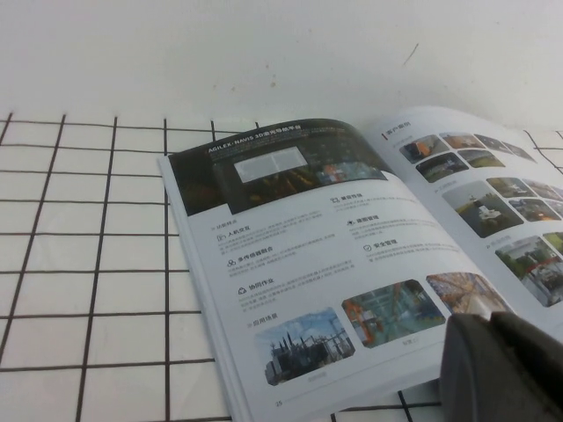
**Checking: how far is the page at x=299, y=255 from my camera right now? No need to be exact.**
386mm

**Work out which of the spot at x=28, y=289 and the spot at x=32, y=61 is closer to the camera.**
the spot at x=28, y=289

**How far is the spot at x=365, y=130 from me, looking through this camera? No need to be exact.**
568mm

